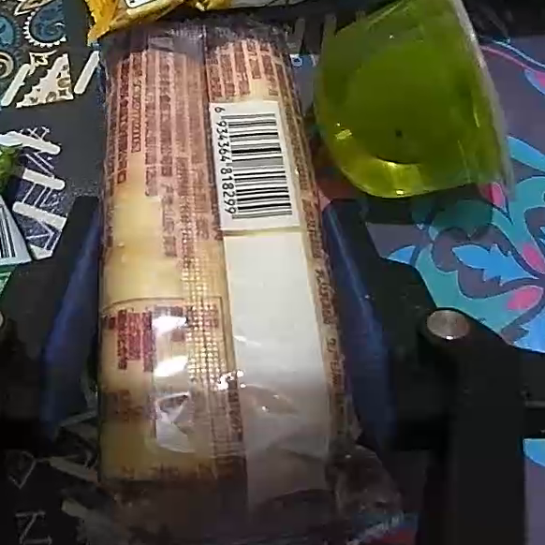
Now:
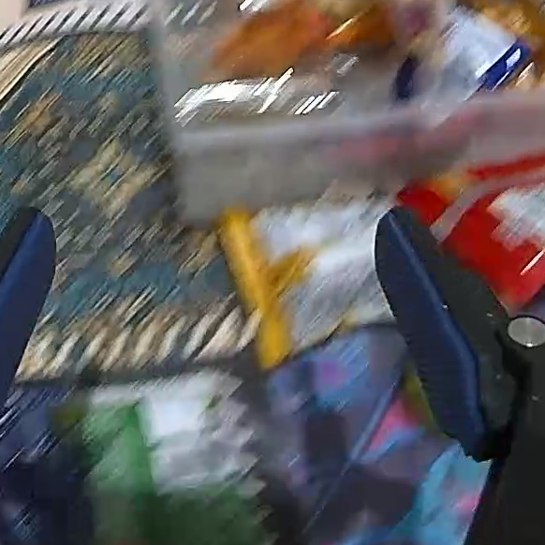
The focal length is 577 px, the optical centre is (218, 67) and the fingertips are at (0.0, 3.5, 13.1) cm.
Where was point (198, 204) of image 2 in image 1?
out of view
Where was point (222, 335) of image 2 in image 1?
[50, 81]
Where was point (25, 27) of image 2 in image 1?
out of view
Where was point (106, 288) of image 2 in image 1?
out of view
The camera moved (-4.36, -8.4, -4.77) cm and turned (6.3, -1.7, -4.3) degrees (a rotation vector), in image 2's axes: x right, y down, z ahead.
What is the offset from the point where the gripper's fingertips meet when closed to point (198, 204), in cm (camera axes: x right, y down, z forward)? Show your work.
In image 1: out of view, so can't triangulate
Depth ≈ 22.9 cm
Right of the camera ≈ -0.8 cm
Down from the camera ≈ 5.6 cm
Offset = (right, down, depth) − fingertips = (-0.8, 5.6, 22.9) − (0.0, 3.5, 13.1) = (-0.8, 2.1, 9.8) cm
Would the fingertips close on that exact spot? no
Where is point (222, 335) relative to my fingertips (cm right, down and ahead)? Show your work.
In image 1: (50, 81)
Lens distortion: too large to triangulate
Depth ≈ 20.1 cm
Right of the camera ≈ 0.1 cm
Down from the camera ≈ 10.1 cm
Offset = (right, down, depth) − fingertips = (0.1, 10.1, 20.1) − (0.0, 3.5, 13.1) = (0.1, 6.6, 7.0) cm
Would the fingertips close on that exact spot? no
